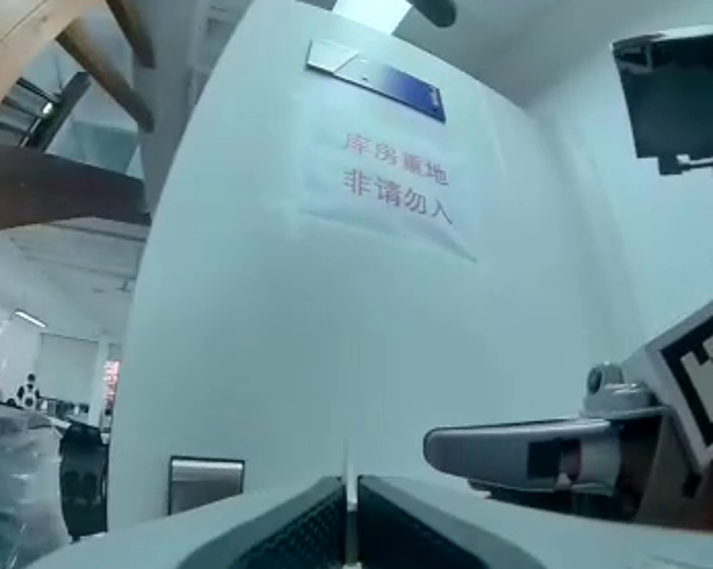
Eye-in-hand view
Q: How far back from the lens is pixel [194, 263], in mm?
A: 309 millimeters, roughly.
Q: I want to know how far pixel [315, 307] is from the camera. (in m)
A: Pixel [315, 307] sits about 0.344 meters away.
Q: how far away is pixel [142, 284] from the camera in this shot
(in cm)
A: 28.0 centimeters from the camera.
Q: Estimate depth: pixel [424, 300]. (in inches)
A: 16.0 inches or so.
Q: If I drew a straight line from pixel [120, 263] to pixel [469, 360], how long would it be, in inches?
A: Just about 119.4 inches.
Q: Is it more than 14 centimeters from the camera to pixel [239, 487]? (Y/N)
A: Y.
